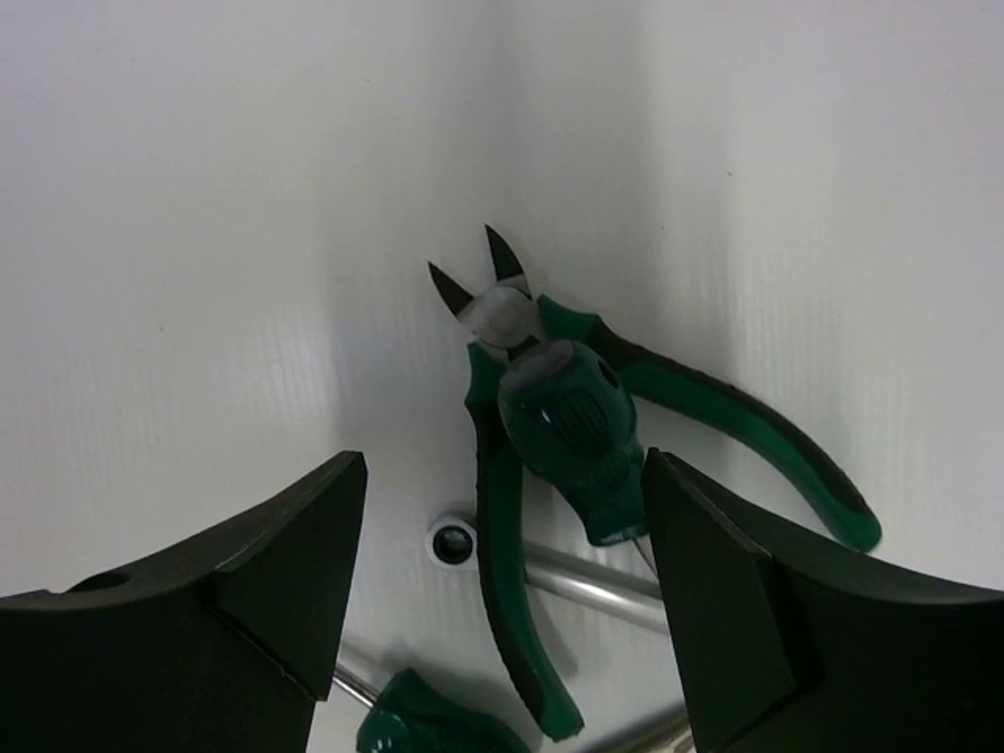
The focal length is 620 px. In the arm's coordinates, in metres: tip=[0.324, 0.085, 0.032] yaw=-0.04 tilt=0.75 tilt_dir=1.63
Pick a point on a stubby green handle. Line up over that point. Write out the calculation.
Stubby green handle: pixel (573, 432)
Where the gripper would land: (513, 446)
Gap right in the image ≈ 0.017 m
Gap up in the image ≈ 0.010 m
Image right, in the arm's axes = (cos(yaw), sin(yaw)) = (cos(-0.04), sin(-0.04)) = (0.999, -0.040)
Image up, in the arm's axes = (-sin(yaw), cos(yaw)) = (0.040, 0.999)
Move = gap right × image right + gap up × image up = 0.017 × (0.999, -0.040) + 0.010 × (0.040, 0.999) = (0.017, 0.009) m
Goal = tip + move = (0.324, 0.085) + (0.017, 0.009) = (0.341, 0.094) m
Distance to move = √(0.017² + 0.009²) = 0.019 m
Lined up already (within 0.02 m)? 0.019 < 0.02, so yes
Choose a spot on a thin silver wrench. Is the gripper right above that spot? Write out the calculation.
Thin silver wrench: pixel (604, 578)
Where the gripper would land: (513, 446)
Gap right in the image ≈ 0.028 m
Gap up in the image ≈ -0.045 m
Image right, in the arm's axes = (cos(yaw), sin(yaw)) = (cos(-0.04), sin(-0.04)) = (0.999, -0.040)
Image up, in the arm's axes = (-sin(yaw), cos(yaw)) = (0.040, 0.999)
Move = gap right × image right + gap up × image up = 0.028 × (0.999, -0.040) + (-0.045) × (0.040, 0.999) = (0.026, -0.046) m
Goal = tip + move = (0.324, 0.085) + (0.026, -0.046) = (0.350, 0.039) m
Distance to move = √(0.026² + (-0.046)²) = 0.053 m
Lined up (within 0.02 m)? 0.053 ≥ 0.02, so no
